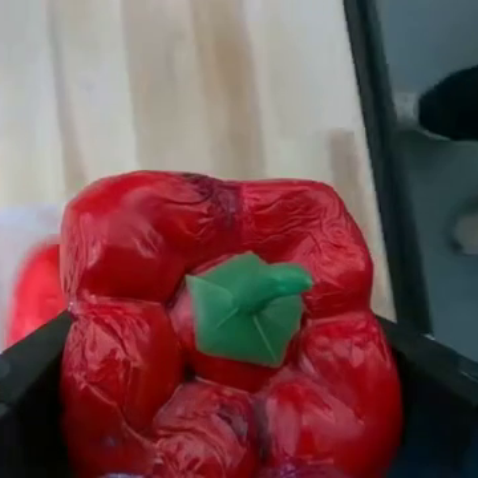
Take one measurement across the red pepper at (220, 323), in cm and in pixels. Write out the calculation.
Real span ≈ 5.5 cm
Endpoints: (74, 323), (375, 325)
Span in pixels = sqrt((375 - 74)^2 + (325 - 323)^2) = 301 px
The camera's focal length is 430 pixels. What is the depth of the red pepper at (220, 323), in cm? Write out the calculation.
Distance = focal length * real span / span in pixels = 430 * 5.5 / 301 = 7.9 cm
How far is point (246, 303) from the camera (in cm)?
7.5
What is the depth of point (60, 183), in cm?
26.5
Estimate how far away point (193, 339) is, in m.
0.076
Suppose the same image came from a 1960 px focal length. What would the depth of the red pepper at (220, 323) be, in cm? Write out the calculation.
Distance = focal length * real span / span in pixels = 1960 * 5.5 / 301 = 35.8 cm
